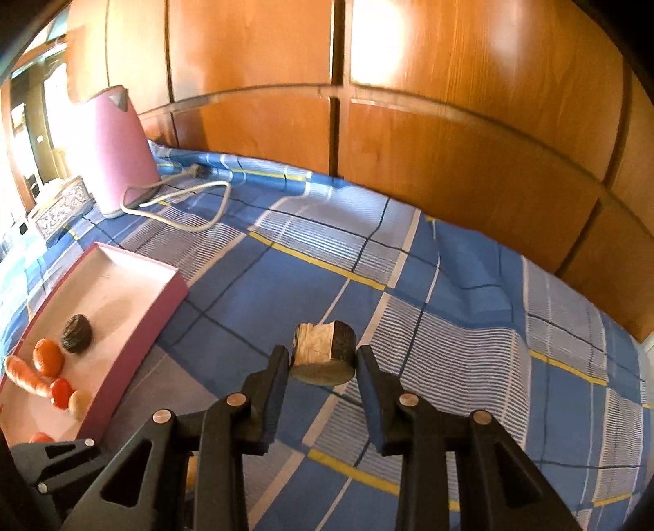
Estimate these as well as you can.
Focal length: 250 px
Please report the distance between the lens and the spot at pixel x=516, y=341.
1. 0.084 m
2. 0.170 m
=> 2
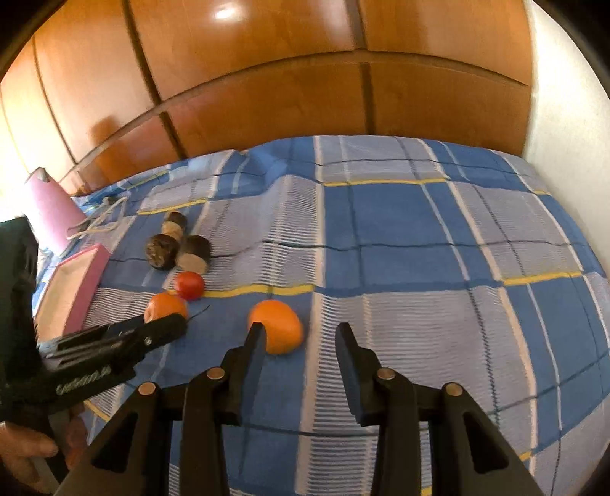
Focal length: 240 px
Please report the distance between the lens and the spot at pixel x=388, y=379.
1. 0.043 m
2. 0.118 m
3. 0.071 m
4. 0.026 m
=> 3
